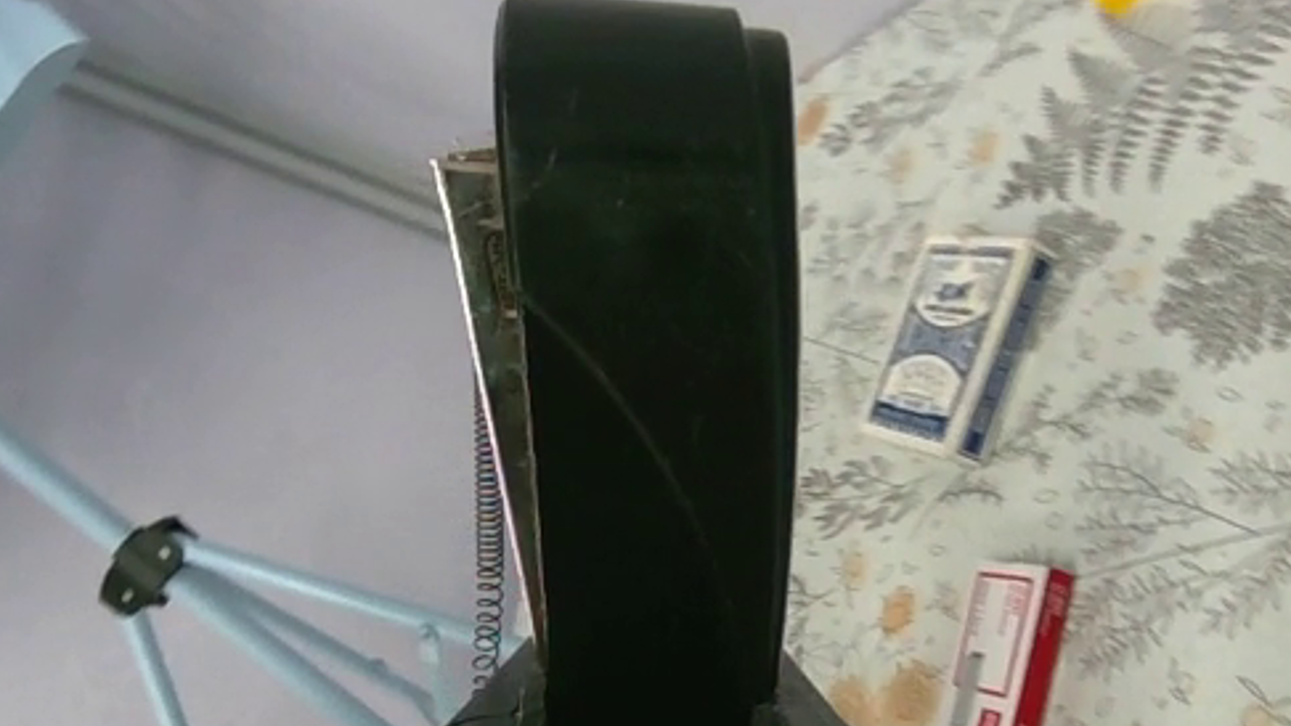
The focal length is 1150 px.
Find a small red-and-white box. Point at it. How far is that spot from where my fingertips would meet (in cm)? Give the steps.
Where the fingertips would meet: pixel (654, 660), depth: about 14.9 cm
Small red-and-white box: pixel (1019, 592), depth: about 40.2 cm
Forward = object depth - fingertip depth = 40.2 - 14.9 = 25.3 cm
Right of the fingertips: about 12.7 cm
Down from the fingertips: about 0.7 cm
Straight-line distance = sqrt(forward^2 + right^2 + down^2) = sqrt(25.3^2 + 12.7^2 + 0.7^2) = 28.3 cm
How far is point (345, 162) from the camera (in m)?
0.829
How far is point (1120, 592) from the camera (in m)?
0.385
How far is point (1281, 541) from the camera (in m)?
0.340
